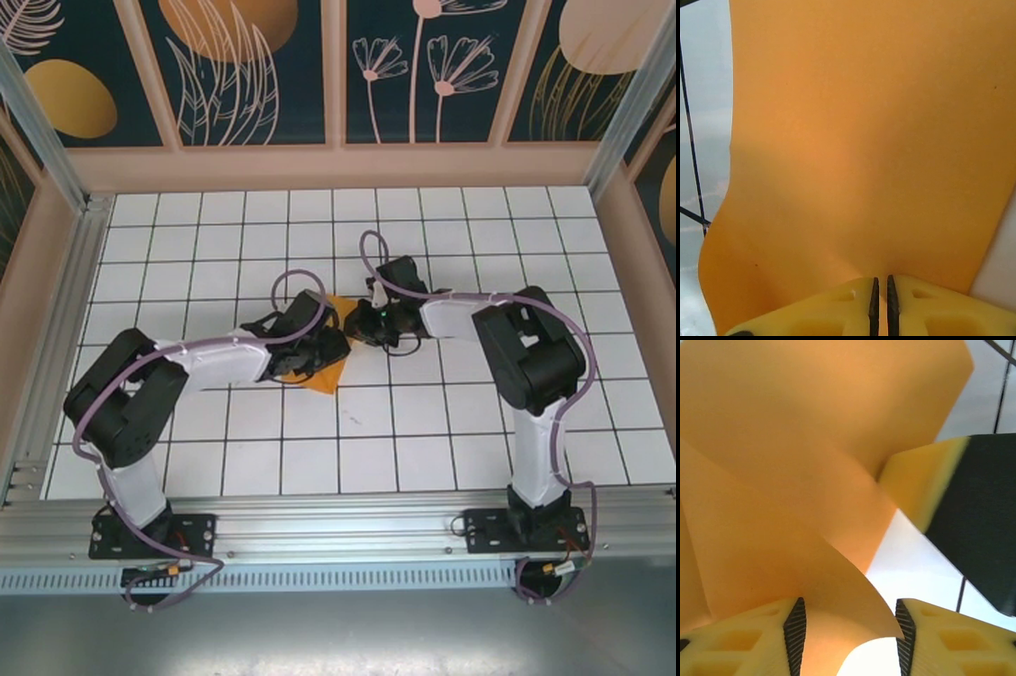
Question: How far above or below the gripper's pointing line does the sheet near (886, 123) sit in the in-hand camera?
Answer: 42 millimetres up

Question: How much farther forward along the approach axis is the sheet near (886, 123) than the fingertips?
Answer: 13 millimetres

